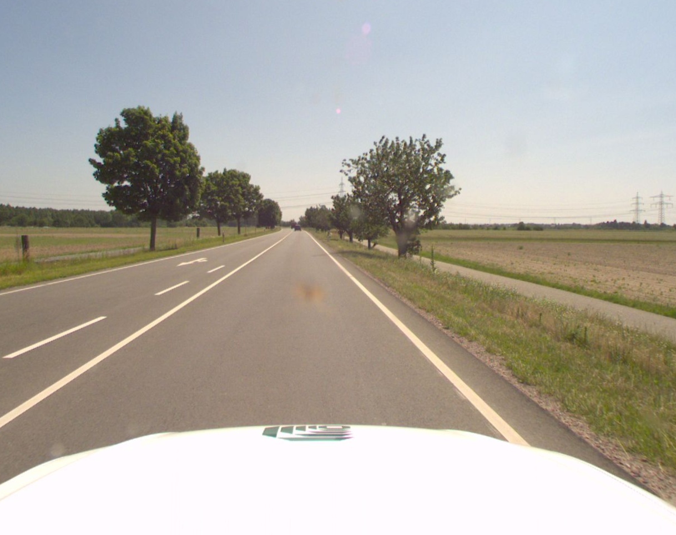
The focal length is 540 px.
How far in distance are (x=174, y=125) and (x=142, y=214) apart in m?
6.44

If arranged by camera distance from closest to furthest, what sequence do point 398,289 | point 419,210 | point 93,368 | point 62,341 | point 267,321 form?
point 93,368, point 62,341, point 267,321, point 398,289, point 419,210

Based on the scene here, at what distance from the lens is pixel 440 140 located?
2832 centimetres

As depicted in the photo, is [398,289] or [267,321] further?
[398,289]

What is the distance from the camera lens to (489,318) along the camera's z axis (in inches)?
359

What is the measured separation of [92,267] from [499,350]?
1759 cm

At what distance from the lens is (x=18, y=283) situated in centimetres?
1413

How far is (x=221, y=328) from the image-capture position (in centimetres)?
813

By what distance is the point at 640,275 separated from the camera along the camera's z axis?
103 ft

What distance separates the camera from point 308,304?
34.2 ft

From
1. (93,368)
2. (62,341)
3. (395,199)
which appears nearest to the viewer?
(93,368)

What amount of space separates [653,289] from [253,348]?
75.5 ft

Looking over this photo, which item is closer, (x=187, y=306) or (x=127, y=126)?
(x=187, y=306)

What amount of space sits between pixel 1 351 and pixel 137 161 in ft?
103

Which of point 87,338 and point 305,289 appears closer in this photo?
point 87,338

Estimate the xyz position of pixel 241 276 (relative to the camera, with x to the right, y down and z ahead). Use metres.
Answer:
(-2.97, 0.25, 16.24)

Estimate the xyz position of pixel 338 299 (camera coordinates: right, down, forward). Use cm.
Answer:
(-2, 61, 1113)

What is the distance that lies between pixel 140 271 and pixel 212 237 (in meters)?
32.3

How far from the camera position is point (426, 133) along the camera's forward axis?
28.0m

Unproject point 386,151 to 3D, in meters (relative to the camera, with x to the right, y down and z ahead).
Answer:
(2.53, -6.19, 28.78)

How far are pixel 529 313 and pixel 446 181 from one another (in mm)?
19037

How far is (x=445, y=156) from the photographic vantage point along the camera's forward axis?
93.9ft

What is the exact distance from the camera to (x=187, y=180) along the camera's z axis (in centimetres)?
3674
